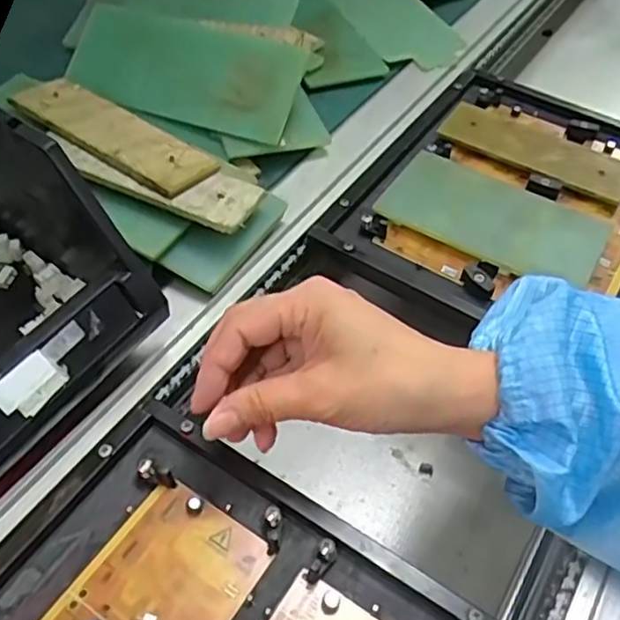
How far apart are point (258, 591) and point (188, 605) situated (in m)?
0.033

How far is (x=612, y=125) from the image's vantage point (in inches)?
21.41

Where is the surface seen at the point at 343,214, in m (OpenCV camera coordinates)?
(0.024, -0.068, 0.467)

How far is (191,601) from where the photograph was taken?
0.309 m

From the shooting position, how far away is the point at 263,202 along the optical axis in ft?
1.443

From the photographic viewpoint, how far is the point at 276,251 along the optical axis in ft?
1.496

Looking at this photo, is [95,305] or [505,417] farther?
[95,305]

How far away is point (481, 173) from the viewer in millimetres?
503

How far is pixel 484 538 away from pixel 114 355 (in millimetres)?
271

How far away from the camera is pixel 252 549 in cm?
32.5

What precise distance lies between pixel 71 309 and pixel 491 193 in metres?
0.311

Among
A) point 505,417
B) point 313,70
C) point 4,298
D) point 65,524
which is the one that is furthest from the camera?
point 313,70

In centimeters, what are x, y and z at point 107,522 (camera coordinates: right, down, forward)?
(-10.2, 10.7, 33.0)

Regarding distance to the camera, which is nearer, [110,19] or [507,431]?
[507,431]

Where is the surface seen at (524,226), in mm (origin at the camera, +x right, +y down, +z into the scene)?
(150, -58, 461)

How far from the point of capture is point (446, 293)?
0.428 meters

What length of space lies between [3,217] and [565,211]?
1.248 ft

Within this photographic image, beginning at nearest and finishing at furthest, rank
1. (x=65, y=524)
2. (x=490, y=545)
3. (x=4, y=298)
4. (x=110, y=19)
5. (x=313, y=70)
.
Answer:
(x=65, y=524) < (x=4, y=298) < (x=490, y=545) < (x=110, y=19) < (x=313, y=70)

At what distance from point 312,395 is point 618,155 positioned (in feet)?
1.214

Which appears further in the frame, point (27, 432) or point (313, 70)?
point (313, 70)

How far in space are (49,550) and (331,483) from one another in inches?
7.82

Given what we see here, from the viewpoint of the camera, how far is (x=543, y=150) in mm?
513

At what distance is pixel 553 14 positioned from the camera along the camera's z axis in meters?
0.814
